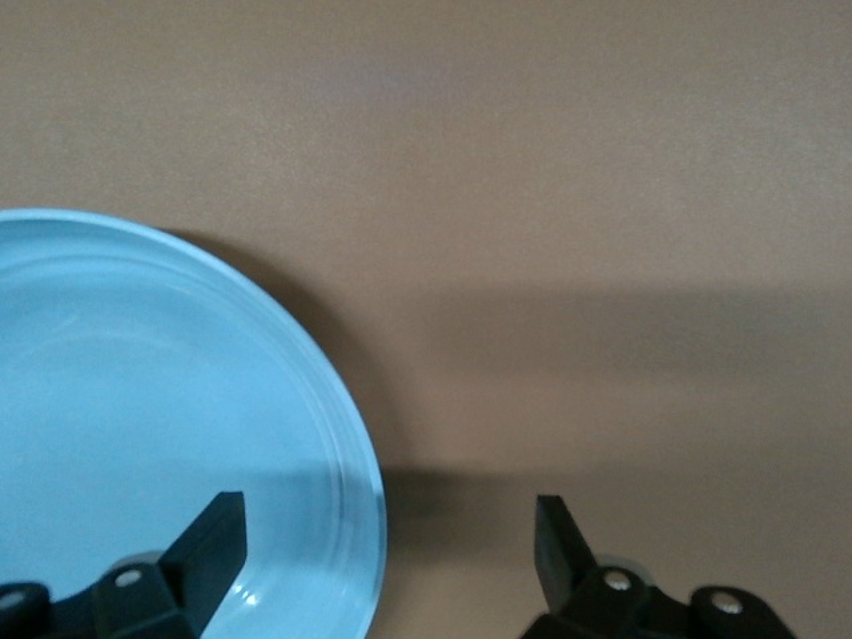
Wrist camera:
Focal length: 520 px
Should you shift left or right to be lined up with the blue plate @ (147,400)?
left
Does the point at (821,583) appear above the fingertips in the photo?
no
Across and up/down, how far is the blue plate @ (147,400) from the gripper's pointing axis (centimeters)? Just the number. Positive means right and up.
(-8.6, 3.1)
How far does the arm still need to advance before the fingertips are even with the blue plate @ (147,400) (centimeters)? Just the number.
1.6
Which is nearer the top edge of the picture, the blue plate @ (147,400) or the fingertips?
the blue plate @ (147,400)
